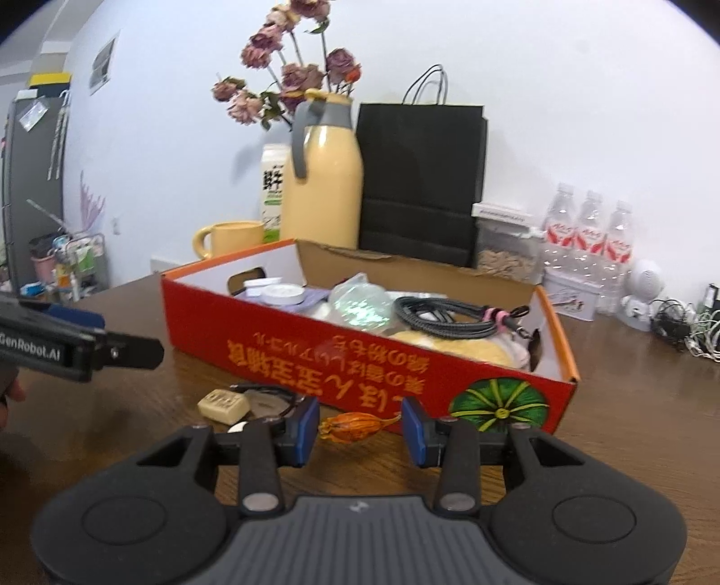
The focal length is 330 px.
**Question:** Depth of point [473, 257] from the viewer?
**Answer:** 56.8 cm

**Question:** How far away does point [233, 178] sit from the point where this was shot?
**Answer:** 87.3 cm

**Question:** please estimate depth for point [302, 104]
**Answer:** 42.0 cm

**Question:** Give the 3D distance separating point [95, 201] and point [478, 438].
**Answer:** 208.7 cm

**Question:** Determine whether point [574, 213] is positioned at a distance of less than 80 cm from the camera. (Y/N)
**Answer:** Y

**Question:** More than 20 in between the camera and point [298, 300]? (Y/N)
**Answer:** N

